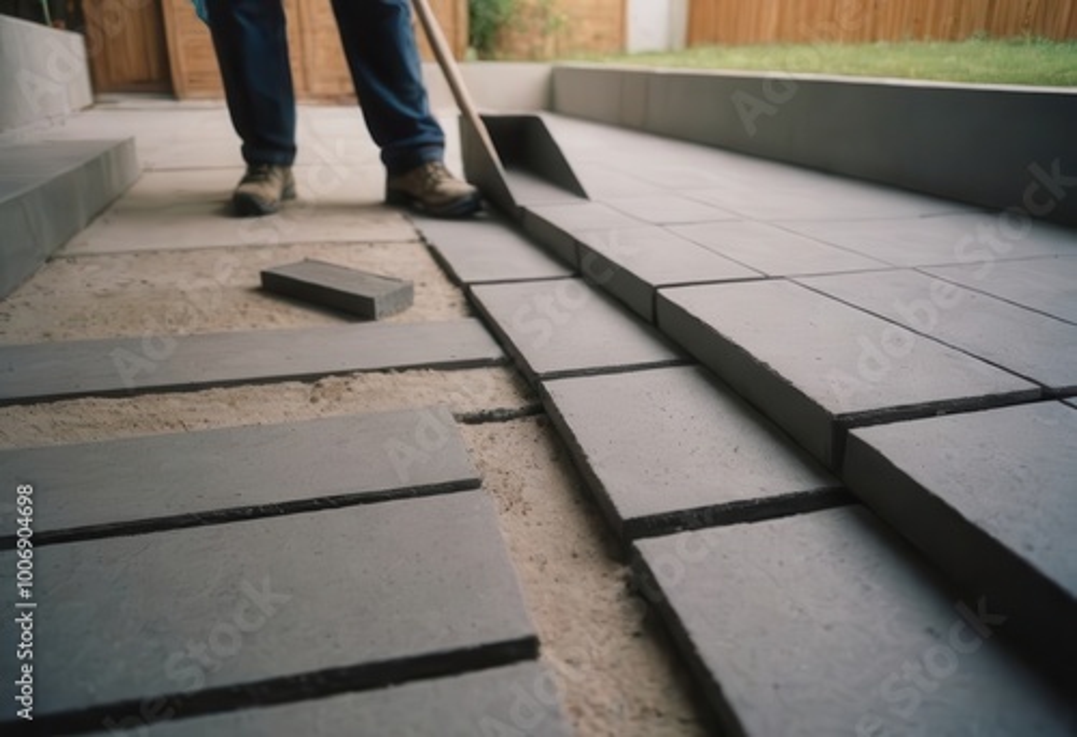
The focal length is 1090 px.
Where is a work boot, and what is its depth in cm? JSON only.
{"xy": [434, 192], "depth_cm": 278.8}
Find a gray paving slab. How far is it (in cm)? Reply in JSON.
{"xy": [826, 358], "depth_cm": 152.9}
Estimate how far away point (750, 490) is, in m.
1.344
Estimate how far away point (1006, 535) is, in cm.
116.0
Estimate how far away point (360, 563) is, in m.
1.250
